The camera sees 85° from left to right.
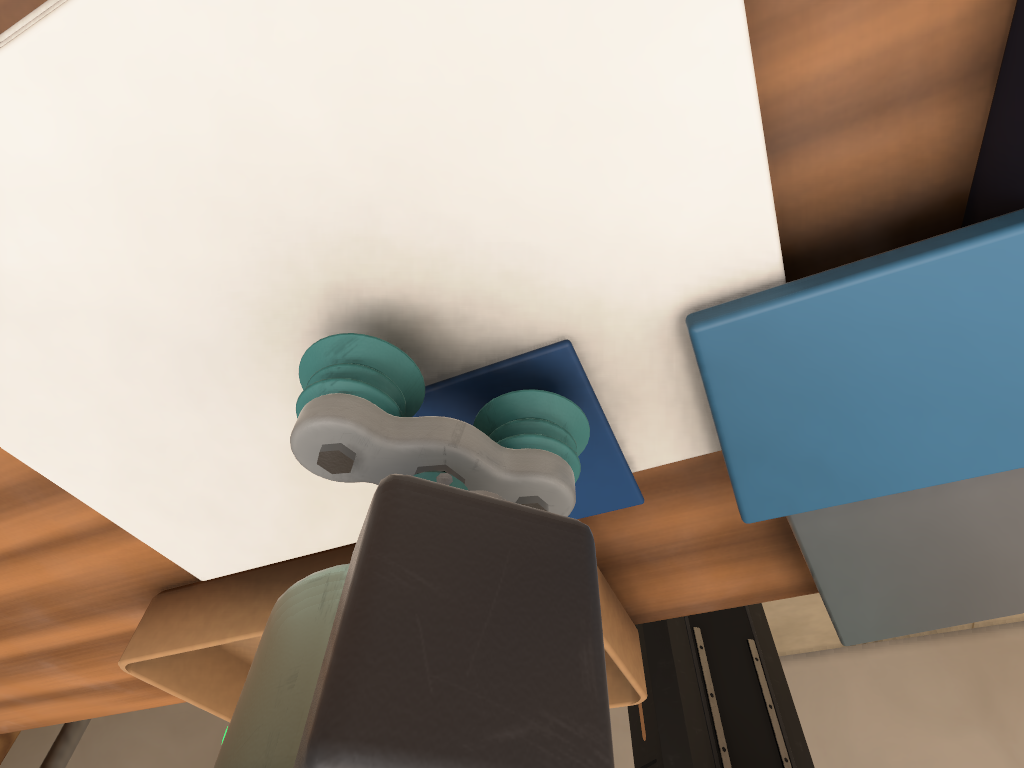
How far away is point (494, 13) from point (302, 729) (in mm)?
125

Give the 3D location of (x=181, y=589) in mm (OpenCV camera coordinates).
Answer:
(-176, 110, 300)

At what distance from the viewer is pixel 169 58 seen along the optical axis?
116 millimetres

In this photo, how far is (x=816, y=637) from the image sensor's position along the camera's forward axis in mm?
1982

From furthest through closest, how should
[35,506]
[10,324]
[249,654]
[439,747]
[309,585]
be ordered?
[249,654] > [35,506] > [10,324] > [309,585] > [439,747]

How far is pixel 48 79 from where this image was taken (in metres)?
0.119

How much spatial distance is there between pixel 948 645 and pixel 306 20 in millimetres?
2533

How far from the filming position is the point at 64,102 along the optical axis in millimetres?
122

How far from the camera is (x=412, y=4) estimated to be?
0.109 m

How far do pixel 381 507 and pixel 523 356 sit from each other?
9.6 cm

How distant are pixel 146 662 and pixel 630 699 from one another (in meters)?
0.256

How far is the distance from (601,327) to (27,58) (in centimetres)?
14.2

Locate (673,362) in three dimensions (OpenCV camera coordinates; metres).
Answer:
(0.047, -0.006, 0.165)

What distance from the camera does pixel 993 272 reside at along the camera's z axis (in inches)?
5.21

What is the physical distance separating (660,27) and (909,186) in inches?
3.63

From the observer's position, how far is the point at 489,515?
2.95 inches

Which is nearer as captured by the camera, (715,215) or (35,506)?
(715,215)

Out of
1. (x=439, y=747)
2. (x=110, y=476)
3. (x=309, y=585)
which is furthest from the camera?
(x=110, y=476)

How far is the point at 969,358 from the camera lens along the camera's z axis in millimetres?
148

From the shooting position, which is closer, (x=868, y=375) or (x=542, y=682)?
(x=542, y=682)

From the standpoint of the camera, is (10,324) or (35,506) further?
(35,506)

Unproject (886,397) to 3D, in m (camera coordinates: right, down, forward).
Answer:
(0.105, 0.004, 0.158)

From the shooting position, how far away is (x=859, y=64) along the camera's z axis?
5.31 inches
